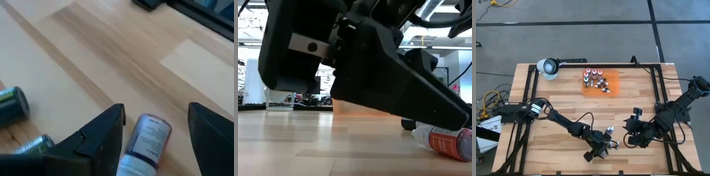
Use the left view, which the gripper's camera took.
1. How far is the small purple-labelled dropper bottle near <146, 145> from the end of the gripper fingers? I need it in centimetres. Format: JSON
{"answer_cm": 1.6}
